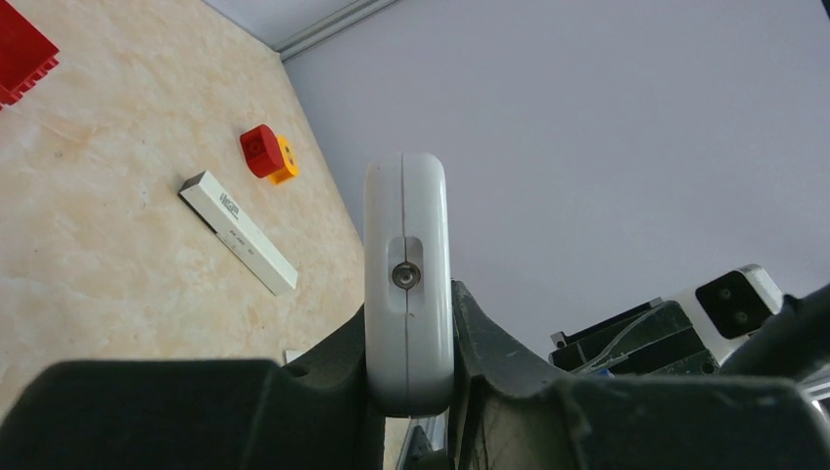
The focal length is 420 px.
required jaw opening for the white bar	3 cm
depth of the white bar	41 cm
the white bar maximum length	15 cm
